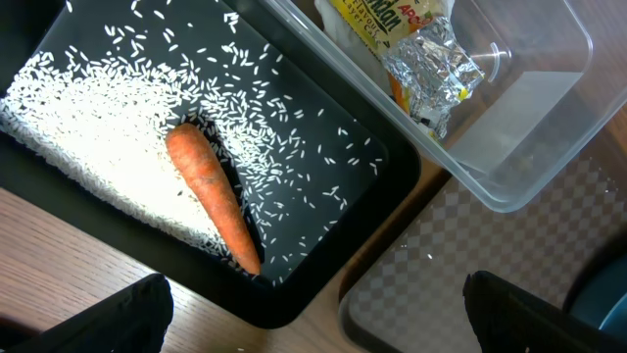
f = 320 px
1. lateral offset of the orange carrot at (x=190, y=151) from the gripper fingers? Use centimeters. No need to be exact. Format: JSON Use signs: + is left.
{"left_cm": 9}
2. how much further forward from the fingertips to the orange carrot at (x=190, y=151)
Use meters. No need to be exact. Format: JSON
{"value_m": 0.13}
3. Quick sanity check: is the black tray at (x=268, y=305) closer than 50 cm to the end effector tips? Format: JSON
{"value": true}
